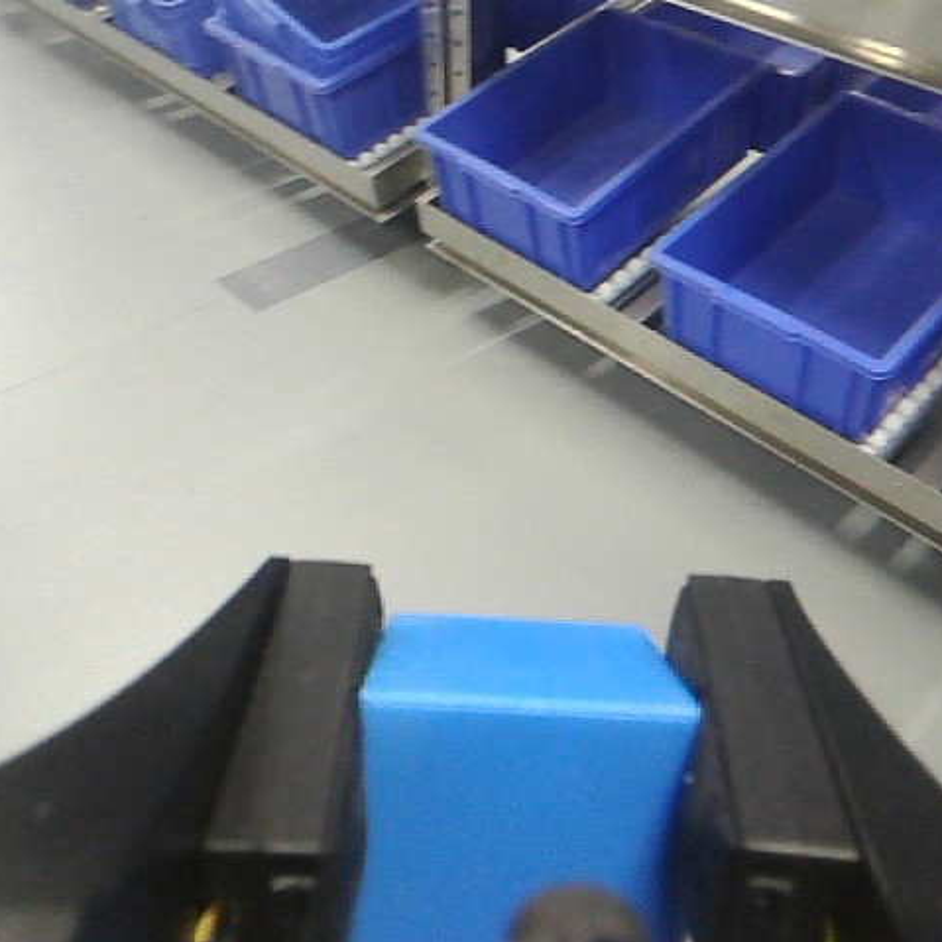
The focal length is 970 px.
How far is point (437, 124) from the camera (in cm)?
149.1
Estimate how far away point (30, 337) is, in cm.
165.6
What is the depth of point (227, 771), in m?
0.09
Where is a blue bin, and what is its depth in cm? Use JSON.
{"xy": [832, 270], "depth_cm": 141.6}
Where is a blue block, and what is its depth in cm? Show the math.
Position in the image: (528, 746)
Opposite edges: (367, 778), (677, 791)
Apparent span = sqrt((677 - 367)^2 + (791 - 778)^2) = 310 px
Physical span ≈ 3.2 cm
Distance = focal length * physical span / apparent span = 970 * 3.2 / 310 = 10.0 cm
